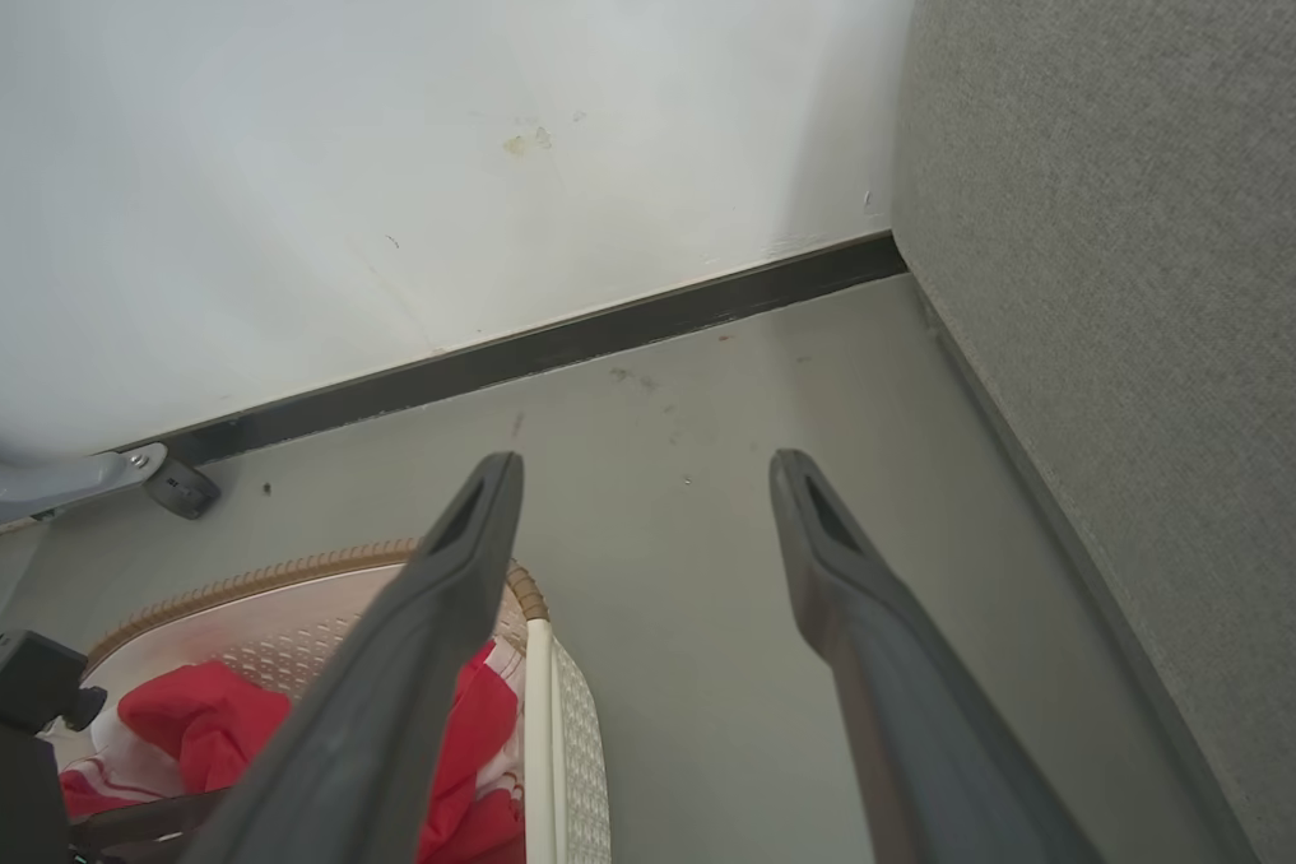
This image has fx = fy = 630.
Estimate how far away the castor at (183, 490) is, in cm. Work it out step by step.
Real span ≈ 5.7 cm
Opposite edges: (159, 469), (206, 511)
Apparent span = sqrt((206 - 159)^2 + (511 - 469)^2) = 63 px
Distance = focal length * real span / apparent span = 630 * 5.7 / 63 = 57.0 cm
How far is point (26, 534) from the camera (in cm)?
65.3
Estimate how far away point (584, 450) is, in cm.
54.8
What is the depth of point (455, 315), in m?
0.56
